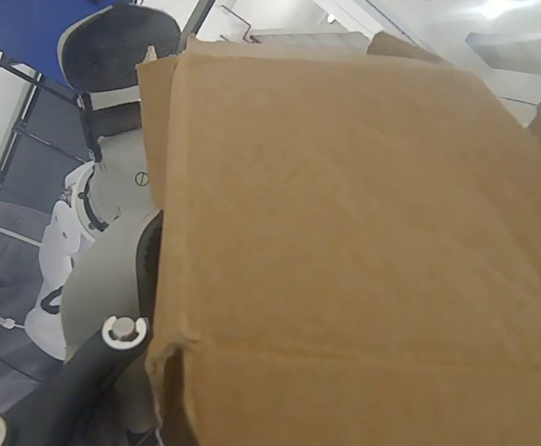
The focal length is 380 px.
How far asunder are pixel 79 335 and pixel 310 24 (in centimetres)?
755.2

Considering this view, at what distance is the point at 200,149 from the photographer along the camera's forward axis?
0.270 feet

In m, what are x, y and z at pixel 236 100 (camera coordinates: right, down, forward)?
(-0.008, -0.029, 0.094)

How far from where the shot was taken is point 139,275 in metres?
0.093

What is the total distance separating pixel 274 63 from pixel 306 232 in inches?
2.10

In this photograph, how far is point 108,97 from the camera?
0.188m

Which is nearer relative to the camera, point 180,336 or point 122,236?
point 180,336

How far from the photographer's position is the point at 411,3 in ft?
19.353

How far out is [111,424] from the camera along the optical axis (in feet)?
0.232

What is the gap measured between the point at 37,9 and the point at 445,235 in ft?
2.121

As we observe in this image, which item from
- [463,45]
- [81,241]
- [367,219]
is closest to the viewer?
[367,219]

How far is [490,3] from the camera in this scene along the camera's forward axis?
532.3 centimetres

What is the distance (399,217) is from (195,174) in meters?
0.041

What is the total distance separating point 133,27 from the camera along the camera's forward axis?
6.62 inches

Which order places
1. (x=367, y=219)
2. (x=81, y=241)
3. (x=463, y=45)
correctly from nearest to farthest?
(x=367, y=219)
(x=81, y=241)
(x=463, y=45)

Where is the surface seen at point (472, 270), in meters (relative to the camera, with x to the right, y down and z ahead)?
(0.037, 0.009, 0.080)

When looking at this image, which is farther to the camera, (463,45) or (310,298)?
(463,45)

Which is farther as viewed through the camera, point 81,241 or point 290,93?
point 81,241

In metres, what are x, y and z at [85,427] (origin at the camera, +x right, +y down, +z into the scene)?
(-0.034, 0.039, 0.064)

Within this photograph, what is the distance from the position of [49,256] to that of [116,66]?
0.258 m

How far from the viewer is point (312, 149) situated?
89 millimetres

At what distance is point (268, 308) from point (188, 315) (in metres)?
0.013

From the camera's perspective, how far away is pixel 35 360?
0.610m
